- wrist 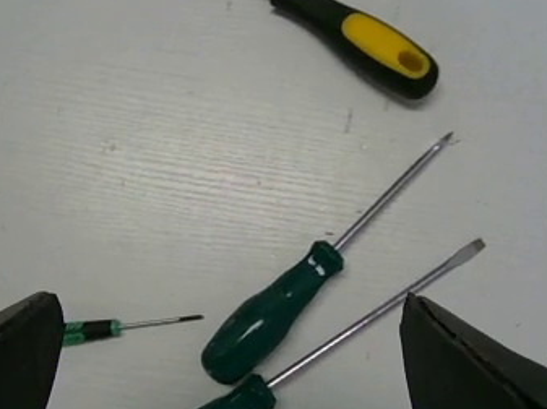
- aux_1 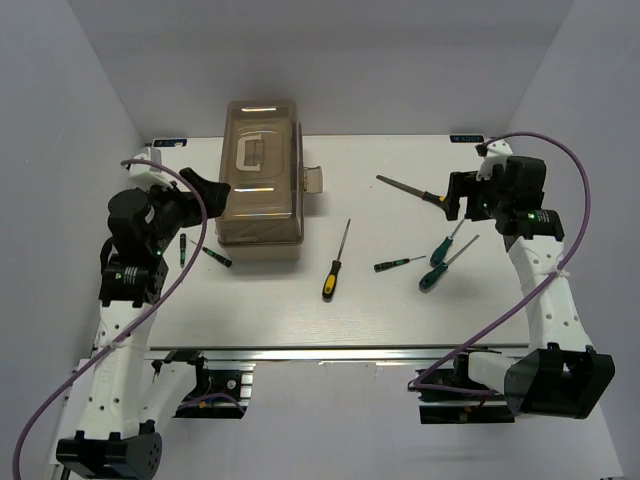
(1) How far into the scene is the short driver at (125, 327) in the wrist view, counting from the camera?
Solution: 370 mm
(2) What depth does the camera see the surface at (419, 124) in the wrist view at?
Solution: 384 mm
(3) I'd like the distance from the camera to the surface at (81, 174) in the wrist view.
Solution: 382 mm
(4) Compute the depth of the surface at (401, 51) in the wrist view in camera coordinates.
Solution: 361 mm
